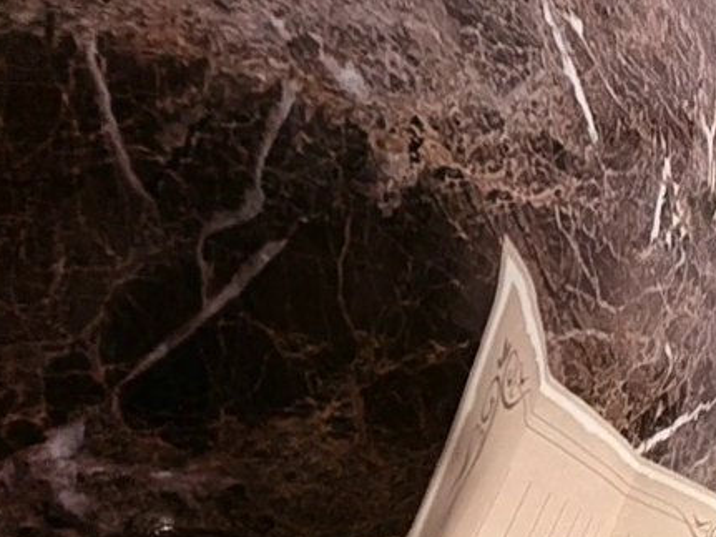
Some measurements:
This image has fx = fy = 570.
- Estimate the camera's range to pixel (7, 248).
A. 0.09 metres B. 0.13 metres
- A
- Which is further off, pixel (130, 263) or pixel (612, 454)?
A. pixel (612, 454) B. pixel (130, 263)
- A
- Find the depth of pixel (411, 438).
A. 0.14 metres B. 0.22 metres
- A
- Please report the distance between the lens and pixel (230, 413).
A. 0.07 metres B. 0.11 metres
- B
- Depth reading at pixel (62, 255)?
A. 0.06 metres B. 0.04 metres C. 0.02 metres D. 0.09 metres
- D
